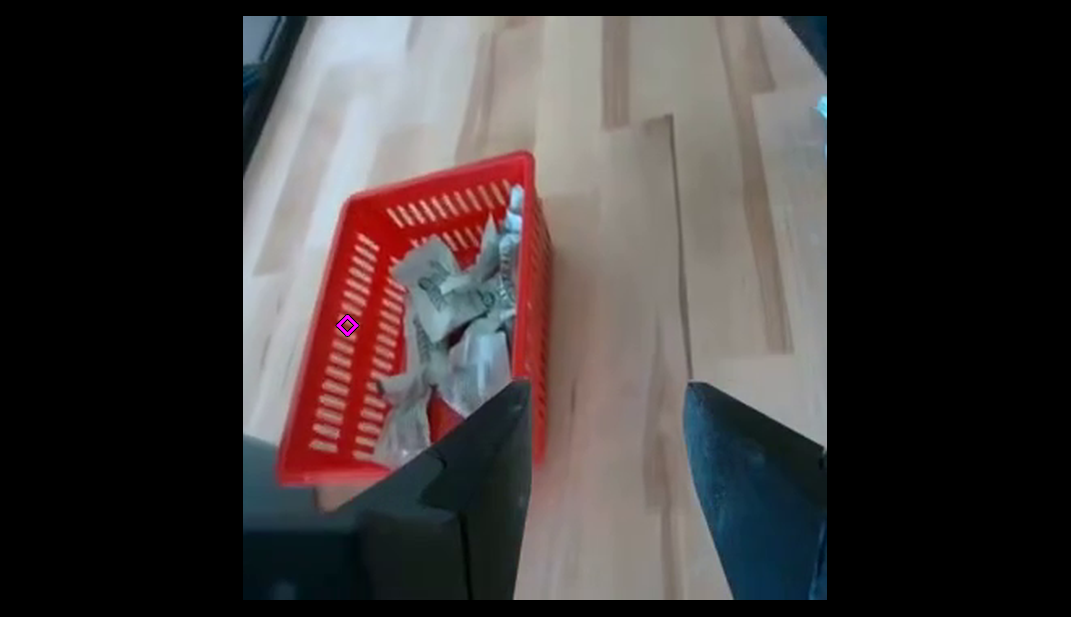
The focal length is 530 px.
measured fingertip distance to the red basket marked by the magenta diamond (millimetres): 198
